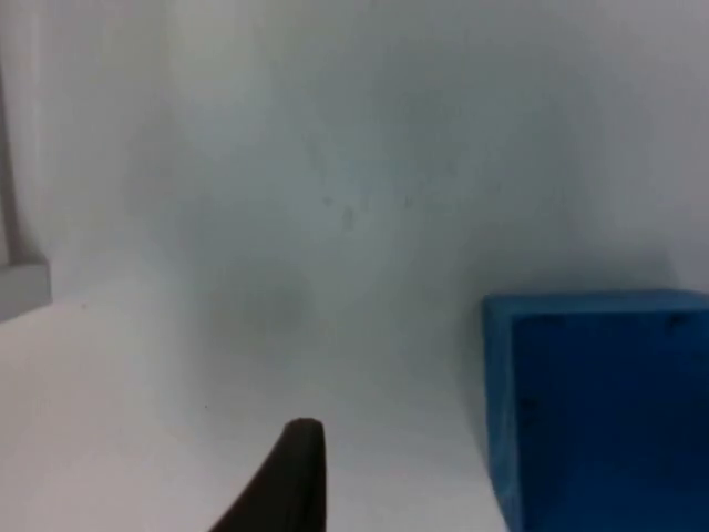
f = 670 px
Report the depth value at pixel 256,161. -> The depth is 19.5 cm.
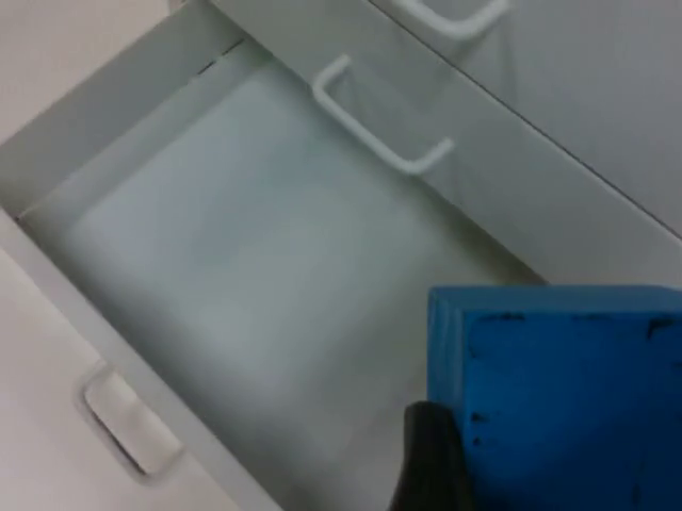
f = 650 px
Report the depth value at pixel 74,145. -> The depth is 38.9 cm.
